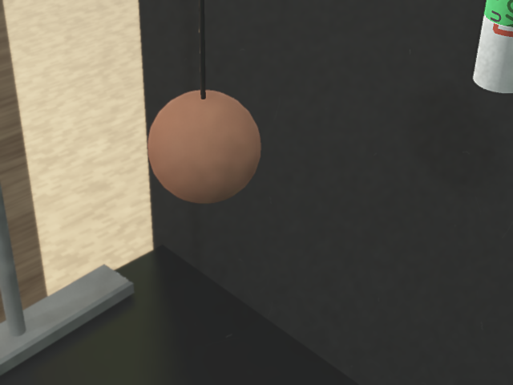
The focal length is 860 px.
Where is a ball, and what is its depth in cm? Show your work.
Pixel: (203, 147)
Edge pixels: (147, 146), (260, 146)
Size in pixels = 260 − 147 = 113 px
Physical size ≈ 4.1 cm
Depth = focal length × physical size / size in pixels = 860 × 4.1 / 113 = 31.2 cm
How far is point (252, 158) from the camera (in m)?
0.318
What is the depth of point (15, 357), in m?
0.515
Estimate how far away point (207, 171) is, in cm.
30.9
